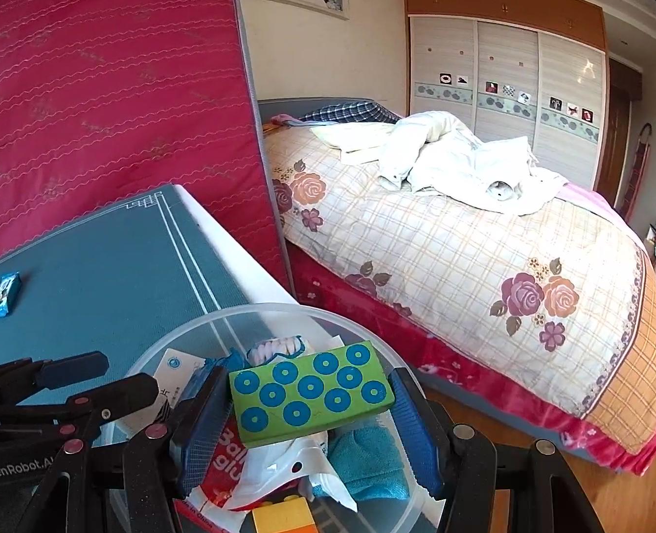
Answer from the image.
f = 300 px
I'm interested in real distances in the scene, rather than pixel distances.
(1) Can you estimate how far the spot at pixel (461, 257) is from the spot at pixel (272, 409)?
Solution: 82 cm.
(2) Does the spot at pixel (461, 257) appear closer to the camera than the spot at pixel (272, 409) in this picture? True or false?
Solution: False.
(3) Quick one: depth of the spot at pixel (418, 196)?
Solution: 92 cm.
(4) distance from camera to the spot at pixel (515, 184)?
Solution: 79 cm.
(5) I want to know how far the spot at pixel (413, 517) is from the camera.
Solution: 13 cm.
